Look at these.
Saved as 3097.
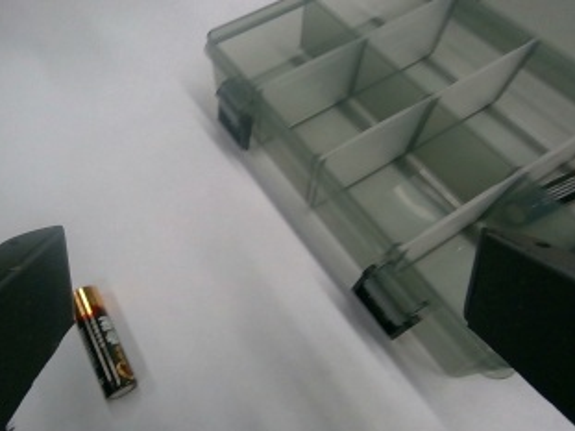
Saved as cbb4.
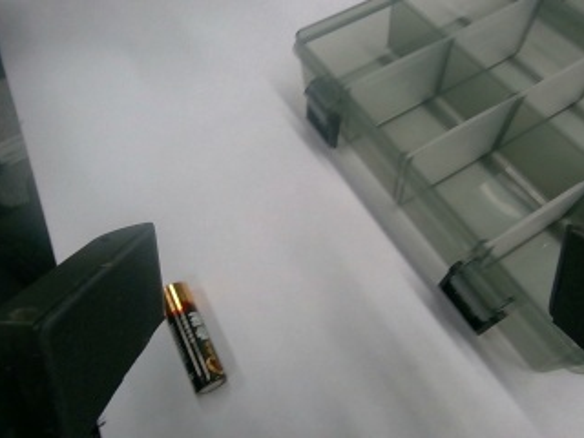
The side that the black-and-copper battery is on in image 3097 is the left.
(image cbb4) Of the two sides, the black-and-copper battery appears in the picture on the left.
